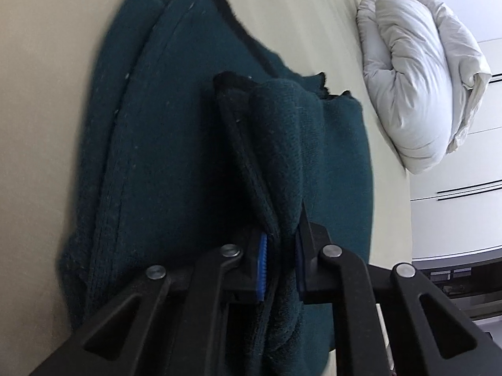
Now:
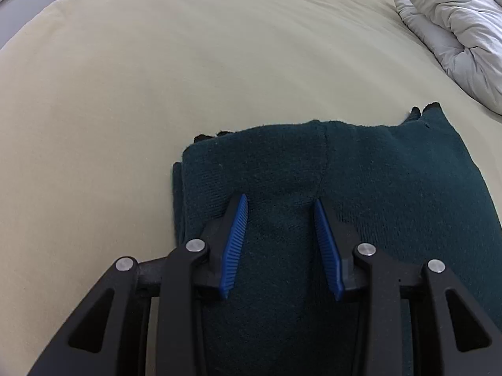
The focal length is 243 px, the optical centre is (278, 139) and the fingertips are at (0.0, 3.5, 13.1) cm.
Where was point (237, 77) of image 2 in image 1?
out of view
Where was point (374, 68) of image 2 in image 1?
[309, 29]
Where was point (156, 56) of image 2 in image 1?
out of view
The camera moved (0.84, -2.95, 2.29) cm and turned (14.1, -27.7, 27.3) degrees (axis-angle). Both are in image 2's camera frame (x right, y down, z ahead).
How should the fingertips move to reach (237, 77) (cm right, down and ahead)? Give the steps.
In image 1: out of view, so can't triangulate
Depth by eye ≈ 18.7 cm
Right of the camera ≈ -3.2 cm
Down from the camera ≈ -5.0 cm
From the fingertips = (right, down, depth) − fingertips = (-3.2, -5.0, 18.7) − (0.0, 3.5, 13.1) = (-3.2, -8.5, 5.6) cm
Between the fingers? no
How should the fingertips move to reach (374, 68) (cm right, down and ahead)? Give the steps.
In image 1: (309, 29)
Lens distortion: too large to triangulate
Depth by eye ≈ 29.4 cm
Right of the camera ≈ 12.8 cm
Down from the camera ≈ -9.5 cm
From the fingertips = (right, down, depth) − fingertips = (12.8, -9.5, 29.4) − (0.0, 3.5, 13.1) = (12.8, -13.0, 16.3) cm
Between the fingers? no
